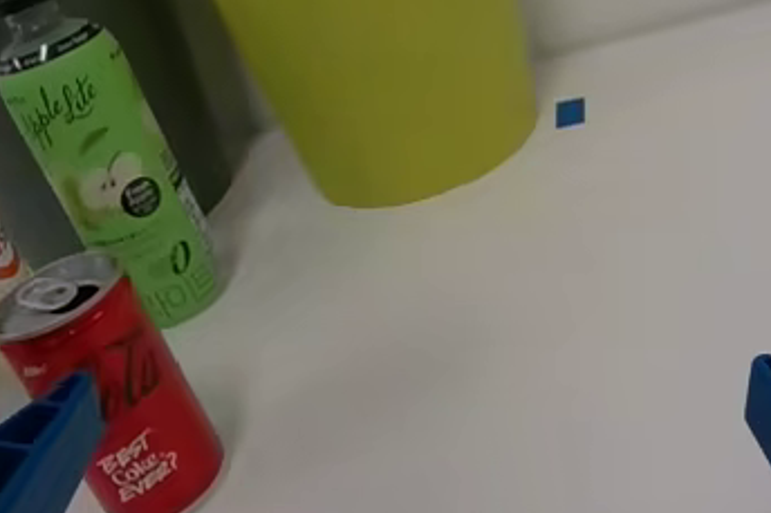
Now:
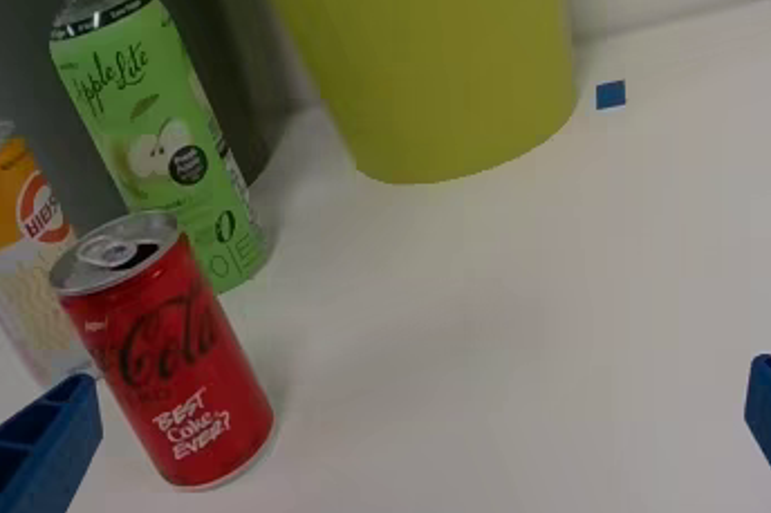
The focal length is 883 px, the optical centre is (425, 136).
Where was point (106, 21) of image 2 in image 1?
[53, 54]
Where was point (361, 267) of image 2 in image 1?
[318, 295]
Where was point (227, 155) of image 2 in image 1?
[182, 185]
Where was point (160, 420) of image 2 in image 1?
[104, 463]
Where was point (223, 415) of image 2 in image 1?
[169, 456]
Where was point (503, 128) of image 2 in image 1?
[460, 151]
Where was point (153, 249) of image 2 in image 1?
[94, 291]
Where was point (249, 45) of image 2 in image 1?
[210, 69]
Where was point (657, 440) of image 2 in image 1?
[604, 472]
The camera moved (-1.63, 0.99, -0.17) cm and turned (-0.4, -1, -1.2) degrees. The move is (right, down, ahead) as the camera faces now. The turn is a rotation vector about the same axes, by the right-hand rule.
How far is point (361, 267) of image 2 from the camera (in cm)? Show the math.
Match in image 1: (318, 295)
Lens distortion: small
Without the rotation = (318, 295) rotated by (0.4, 1, 1.2) degrees = (330, 286)
Parallax in x = 330 − 361 = -31 px
Pixels from centre = 330 − 425 = -95 px
Depth = (focal length × move right − pixels from centre × move ahead) ÷ parallax = (883 × (-1.63) − (-95) × (-0.17)) ÷ (-31) = (-1439.29 − 16.15) ÷ (-31) = -1455.44 ÷ (-31) = 46.9 cm
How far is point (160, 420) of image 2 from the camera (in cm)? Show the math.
Match in image 1: (104, 463)
Lens distortion: small
Without the rotation = (104, 463) rotated by (0.4, 1, 1.2) degrees = (115, 447)
Parallax in x = 115 − 160 = -45 px
Pixels from centre = 115 − 425 = -310 px
Depth = (focal length × move right − pixels from centre × move ahead) ÷ parallax = (883 × (-1.63) − (-310) × (-0.17)) ÷ (-45) = (-1439.29 − 52.7) ÷ (-45) = -1491.99 ÷ (-45) = 33.2 cm
